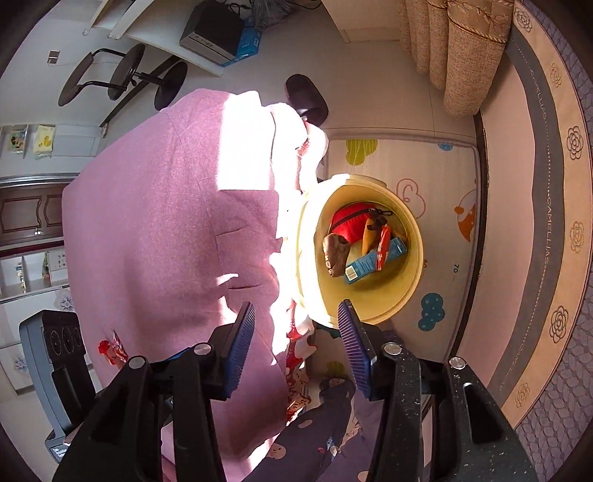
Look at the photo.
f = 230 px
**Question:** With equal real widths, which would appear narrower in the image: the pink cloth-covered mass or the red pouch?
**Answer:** The red pouch.

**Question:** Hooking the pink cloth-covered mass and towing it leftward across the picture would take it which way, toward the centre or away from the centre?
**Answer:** Away from the centre.

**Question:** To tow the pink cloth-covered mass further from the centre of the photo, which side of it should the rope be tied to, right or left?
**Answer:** Left.

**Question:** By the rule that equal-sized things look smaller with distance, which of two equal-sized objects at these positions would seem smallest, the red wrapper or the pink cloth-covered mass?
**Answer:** The red wrapper.

